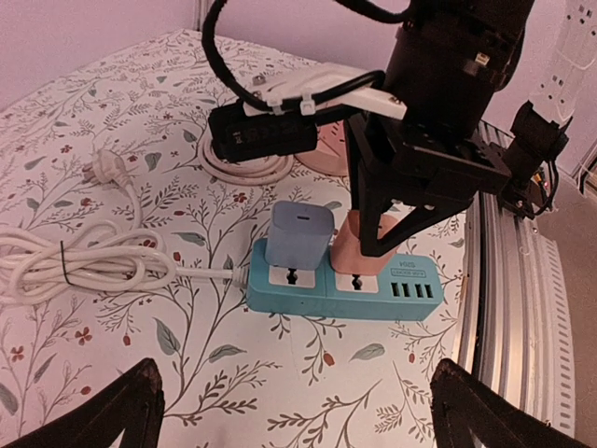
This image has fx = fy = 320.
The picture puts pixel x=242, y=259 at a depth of 27 cm.
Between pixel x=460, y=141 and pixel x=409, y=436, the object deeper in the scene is pixel x=409, y=436.
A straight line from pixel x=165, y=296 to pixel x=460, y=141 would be 22 cm long.
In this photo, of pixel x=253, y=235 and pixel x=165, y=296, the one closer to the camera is pixel x=165, y=296.
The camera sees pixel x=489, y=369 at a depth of 23 cm.
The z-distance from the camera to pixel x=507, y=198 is 40 cm.
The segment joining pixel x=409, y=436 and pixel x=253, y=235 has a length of 21 cm.
